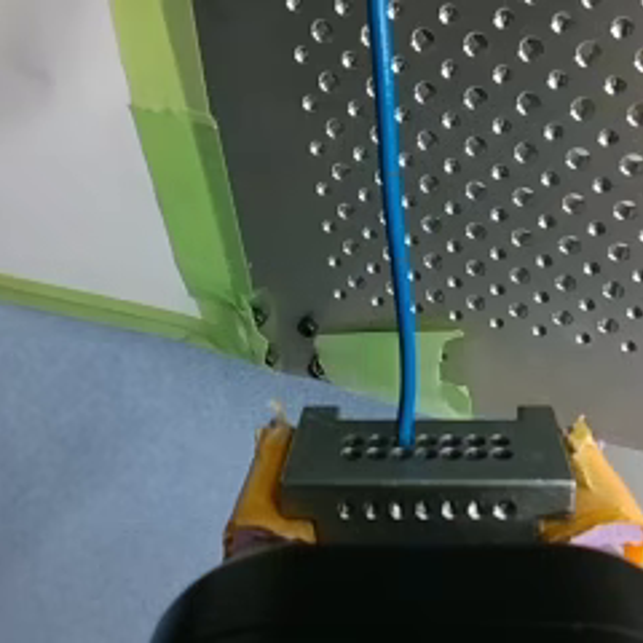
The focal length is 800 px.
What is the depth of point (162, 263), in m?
0.433
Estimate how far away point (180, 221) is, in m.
0.402
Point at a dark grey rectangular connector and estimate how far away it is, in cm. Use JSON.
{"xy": [467, 488], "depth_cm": 11.2}
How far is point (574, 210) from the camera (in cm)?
32.4
